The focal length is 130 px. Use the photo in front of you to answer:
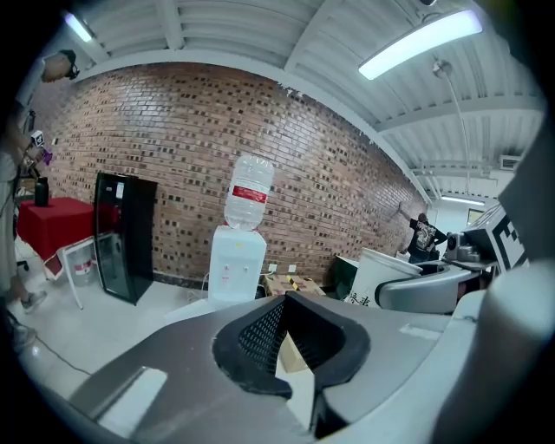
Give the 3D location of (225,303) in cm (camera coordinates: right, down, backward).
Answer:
(-32.6, 48.1, -68.2)

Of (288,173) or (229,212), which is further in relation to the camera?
(288,173)

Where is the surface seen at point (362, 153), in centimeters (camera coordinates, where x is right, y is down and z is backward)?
(114.1, -95.8, -150.7)

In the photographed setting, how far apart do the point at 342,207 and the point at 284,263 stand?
0.99 m

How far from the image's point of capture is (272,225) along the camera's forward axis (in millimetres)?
1315

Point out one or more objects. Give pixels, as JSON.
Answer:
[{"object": "cup", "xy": [381, 279]}]

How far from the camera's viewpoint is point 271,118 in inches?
42.66

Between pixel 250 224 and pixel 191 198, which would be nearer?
pixel 250 224

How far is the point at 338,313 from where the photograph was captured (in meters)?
0.06

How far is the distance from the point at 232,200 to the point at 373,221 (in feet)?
6.84

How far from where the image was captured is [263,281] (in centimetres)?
131.9

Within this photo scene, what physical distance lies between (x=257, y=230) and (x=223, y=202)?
0.41 m

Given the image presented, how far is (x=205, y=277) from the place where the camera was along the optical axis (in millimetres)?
1159

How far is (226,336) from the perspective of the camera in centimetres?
4.6

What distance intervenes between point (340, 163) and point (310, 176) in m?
0.47

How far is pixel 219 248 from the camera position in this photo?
2.060 ft

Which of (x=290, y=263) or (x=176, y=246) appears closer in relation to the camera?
(x=176, y=246)

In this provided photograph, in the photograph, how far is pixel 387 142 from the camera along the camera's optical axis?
1.62 metres
